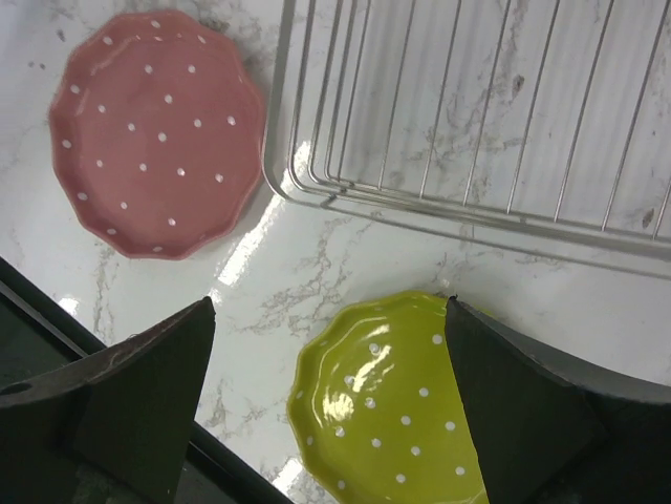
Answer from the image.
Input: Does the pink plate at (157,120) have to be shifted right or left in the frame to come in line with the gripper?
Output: right
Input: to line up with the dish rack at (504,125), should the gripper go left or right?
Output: right
